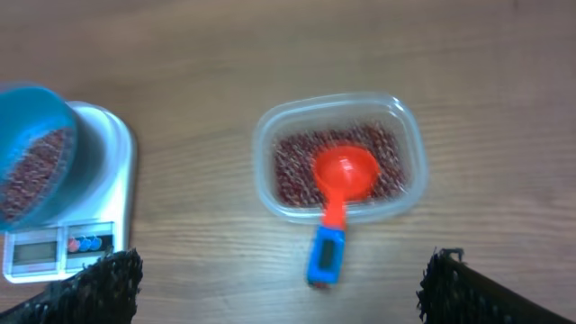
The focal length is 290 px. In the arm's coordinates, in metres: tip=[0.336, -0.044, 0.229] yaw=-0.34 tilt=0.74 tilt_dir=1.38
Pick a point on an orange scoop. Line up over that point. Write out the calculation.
Orange scoop: at (345, 167)
Going straight down, the gripper lands at: (310, 259)
Error right in the image: about 0.036 m
Error up in the image: about 0.094 m
Image right, in the arm's axes = (cos(yaw), sin(yaw)) = (cos(-0.34), sin(-0.34)) = (0.943, -0.333)
Image up, in the arm's axes = (-sin(yaw), cos(yaw)) = (0.333, 0.943)
Move = error right * image right + error up * image up = 0.036 * (0.943, -0.333) + 0.094 * (0.333, 0.943) = (0.065, 0.077) m
Target = tip + move = (0.336, -0.044) + (0.065, 0.077) = (0.401, 0.033) m
Distance to move = sqrt(0.065^2 + 0.077^2) = 0.101 m
Lined up before moving (within 0.02 m)? 0.101 >= 0.02, so no
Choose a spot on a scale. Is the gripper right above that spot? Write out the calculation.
Scale: at (50, 250)
Going straight down, the gripper lands at: (310, 259)
Error right in the image: about -0.321 m
Error up in the image: about 0.004 m
Image right, in the arm's axes = (cos(yaw), sin(yaw)) = (cos(-0.34), sin(-0.34)) = (0.943, -0.333)
Image up, in the arm's axes = (-sin(yaw), cos(yaw)) = (0.333, 0.943)
Move = error right * image right + error up * image up = -0.321 * (0.943, -0.333) + 0.004 * (0.333, 0.943) = (-0.301, 0.111) m
Target = tip + move = (0.336, -0.044) + (-0.301, 0.111) = (0.035, 0.067) m
Distance to move = sqrt((-0.301)^2 + 0.111^2) = 0.321 m
Lined up (within 0.02 m)? 0.321 >= 0.02, so no
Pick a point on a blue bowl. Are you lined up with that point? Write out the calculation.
Blue bowl: at (37, 112)
Going straight down, the gripper lands at: (310, 259)
Error right in the image: about -0.347 m
Error up in the image: about 0.172 m
Image right, in the arm's axes = (cos(yaw), sin(yaw)) = (cos(-0.34), sin(-0.34)) = (0.943, -0.333)
Image up, in the arm's axes = (-sin(yaw), cos(yaw)) = (0.333, 0.943)
Move = error right * image right + error up * image up = -0.347 * (0.943, -0.333) + 0.172 * (0.333, 0.943) = (-0.270, 0.278) m
Target = tip + move = (0.336, -0.044) + (-0.270, 0.278) = (0.066, 0.234) m
Distance to move = sqrt((-0.270)^2 + 0.278^2) = 0.388 m
Lined up (within 0.02 m)? 0.388 >= 0.02, so no
